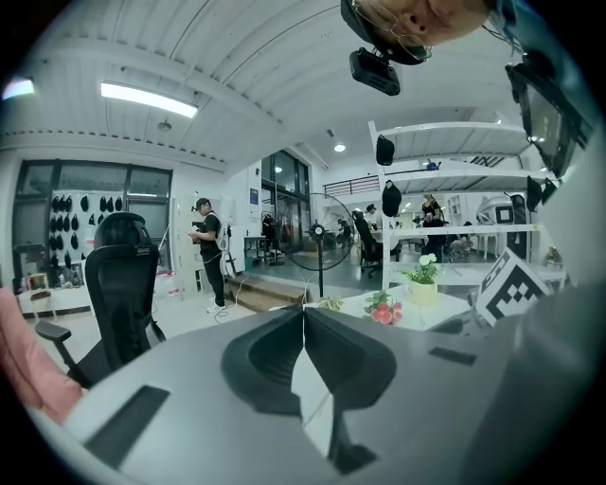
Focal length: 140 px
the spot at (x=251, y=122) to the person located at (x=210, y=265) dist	2.3 metres
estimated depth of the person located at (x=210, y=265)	1.8 metres
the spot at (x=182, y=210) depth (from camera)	2.0 metres
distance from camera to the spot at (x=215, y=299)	1.8 metres
